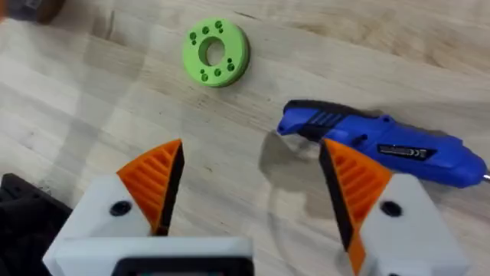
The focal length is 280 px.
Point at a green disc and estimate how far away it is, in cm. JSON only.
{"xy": [213, 30], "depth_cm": 35.8}
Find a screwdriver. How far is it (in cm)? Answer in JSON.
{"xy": [429, 156], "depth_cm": 26.7}
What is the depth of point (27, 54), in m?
0.496
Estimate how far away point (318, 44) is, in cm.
33.7
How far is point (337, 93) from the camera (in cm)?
33.2
